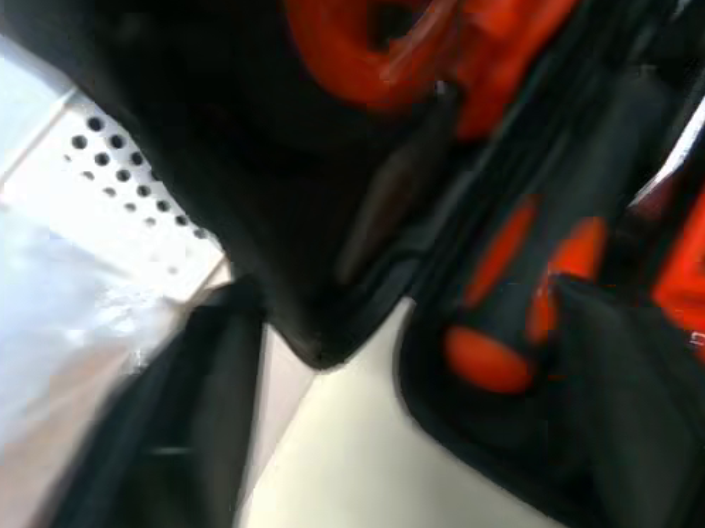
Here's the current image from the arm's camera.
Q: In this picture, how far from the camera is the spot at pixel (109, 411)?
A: Approx. 7.0 cm.
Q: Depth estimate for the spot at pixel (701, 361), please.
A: Approx. 7.4 cm.
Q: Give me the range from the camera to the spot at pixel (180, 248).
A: Approx. 36.4 cm.
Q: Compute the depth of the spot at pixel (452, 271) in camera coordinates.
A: Approx. 15.5 cm.
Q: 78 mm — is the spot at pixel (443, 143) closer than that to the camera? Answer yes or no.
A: No.
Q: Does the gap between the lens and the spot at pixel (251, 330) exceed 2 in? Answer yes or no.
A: Yes.
